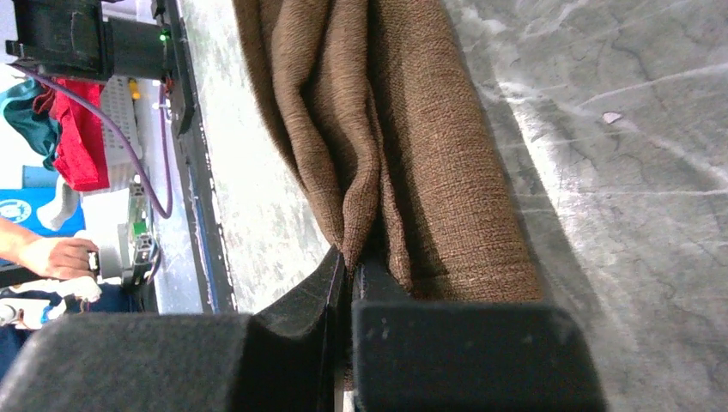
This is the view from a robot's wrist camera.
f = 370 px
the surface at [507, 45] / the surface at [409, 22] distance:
3.4 centimetres
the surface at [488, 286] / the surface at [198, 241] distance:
39.5 centimetres
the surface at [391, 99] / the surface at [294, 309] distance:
8.1 centimetres
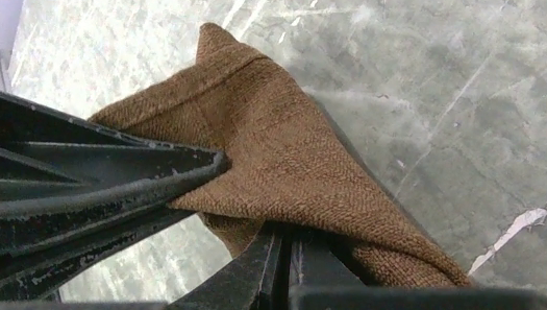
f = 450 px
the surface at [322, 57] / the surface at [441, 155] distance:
5.9 centimetres
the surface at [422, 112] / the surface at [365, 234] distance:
4.2 centimetres
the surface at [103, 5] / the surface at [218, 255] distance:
21.3 centimetres
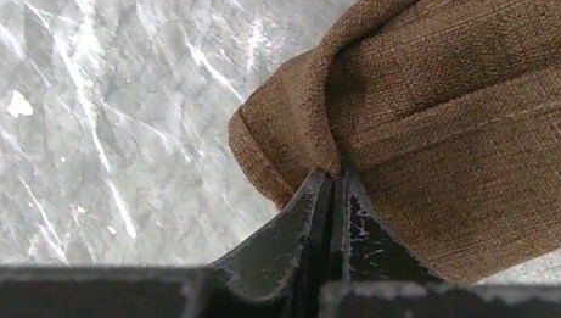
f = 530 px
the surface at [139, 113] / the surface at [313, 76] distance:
8.7 centimetres
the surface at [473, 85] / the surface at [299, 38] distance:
5.8 centimetres
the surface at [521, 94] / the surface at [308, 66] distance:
5.6 centimetres
